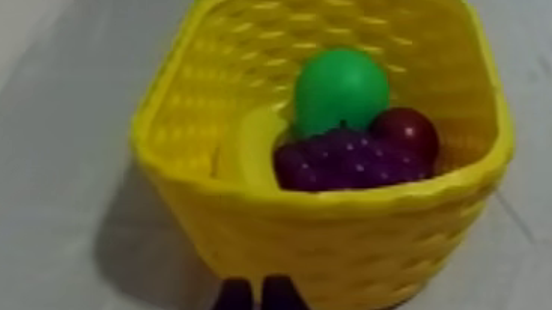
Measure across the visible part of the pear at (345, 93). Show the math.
True size ~ 6.5 cm
Endpoints: (294, 93), (388, 93)
Size in the image = 388 - 294 = 94 px
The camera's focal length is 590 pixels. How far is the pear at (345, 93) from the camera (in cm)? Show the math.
Distance from the camera = focal length * true size / size in the image = 590 * 6.5 / 94 = 40.8 cm
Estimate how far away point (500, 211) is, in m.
0.355
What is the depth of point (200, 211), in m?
0.270
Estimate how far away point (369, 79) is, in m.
0.381
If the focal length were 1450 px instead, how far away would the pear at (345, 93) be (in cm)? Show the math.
Distance from the camera = focal length * true size / size in the image = 1450 * 6.5 / 94 = 100.3 cm
